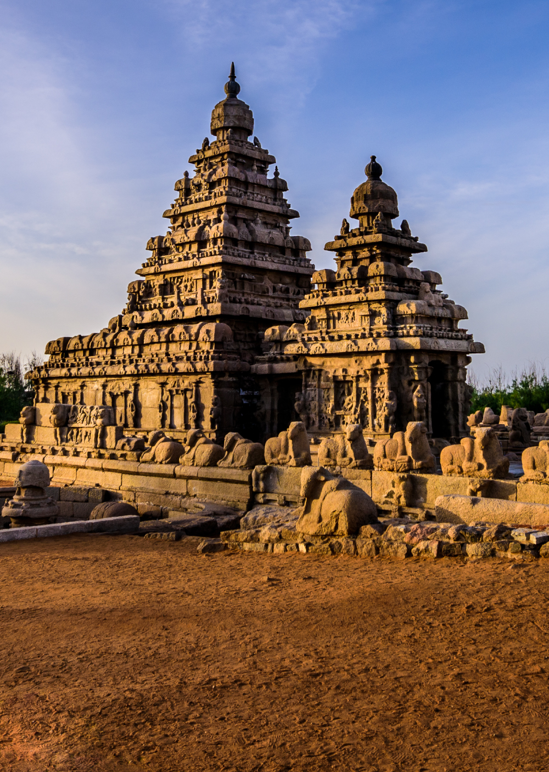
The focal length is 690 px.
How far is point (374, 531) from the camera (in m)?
8.117
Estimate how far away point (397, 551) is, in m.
7.652
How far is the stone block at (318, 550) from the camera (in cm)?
816.4
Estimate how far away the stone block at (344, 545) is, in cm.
803.9
